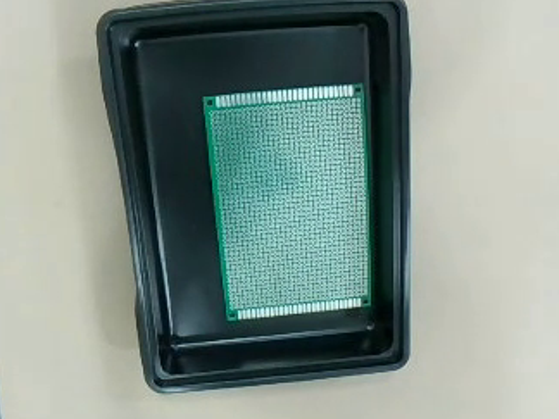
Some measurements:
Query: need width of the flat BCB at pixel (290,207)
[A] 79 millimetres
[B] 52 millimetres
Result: [A]
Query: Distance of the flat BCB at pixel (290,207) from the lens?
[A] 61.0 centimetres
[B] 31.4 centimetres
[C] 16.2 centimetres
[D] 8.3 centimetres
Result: [B]
